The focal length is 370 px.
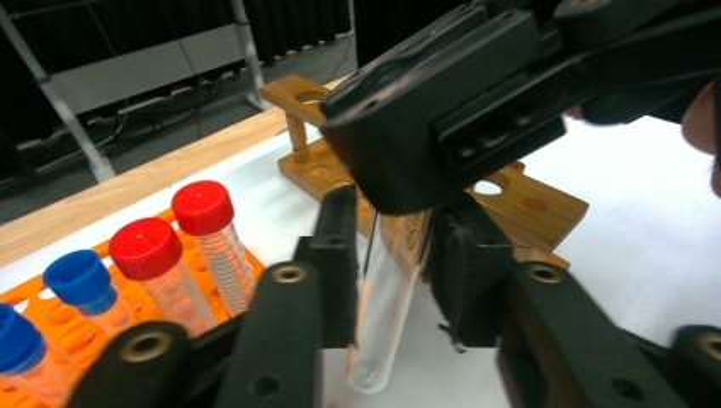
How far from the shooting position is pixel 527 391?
0.07 m

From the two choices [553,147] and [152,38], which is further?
[152,38]

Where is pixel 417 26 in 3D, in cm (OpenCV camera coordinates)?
(19.6, -61.6, 126.8)

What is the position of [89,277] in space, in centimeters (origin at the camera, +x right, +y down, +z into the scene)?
(-8.8, 2.4, 11.8)

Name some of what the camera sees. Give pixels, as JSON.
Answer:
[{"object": "glass tube", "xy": [383, 313]}]

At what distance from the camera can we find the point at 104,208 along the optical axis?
14.20 inches

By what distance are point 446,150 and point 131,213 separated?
0.33 m

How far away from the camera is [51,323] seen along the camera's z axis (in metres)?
0.18

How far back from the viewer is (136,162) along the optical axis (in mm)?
1541

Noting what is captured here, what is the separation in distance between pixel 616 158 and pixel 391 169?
1.140 ft

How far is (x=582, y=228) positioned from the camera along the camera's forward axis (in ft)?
0.89

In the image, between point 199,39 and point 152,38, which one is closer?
point 199,39

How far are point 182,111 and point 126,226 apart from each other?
1.98 m

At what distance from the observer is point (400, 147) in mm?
68

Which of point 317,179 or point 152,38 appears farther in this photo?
point 152,38

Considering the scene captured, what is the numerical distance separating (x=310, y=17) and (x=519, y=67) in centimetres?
253.1

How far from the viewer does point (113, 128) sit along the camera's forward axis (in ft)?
5.70

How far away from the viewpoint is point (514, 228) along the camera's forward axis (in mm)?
166
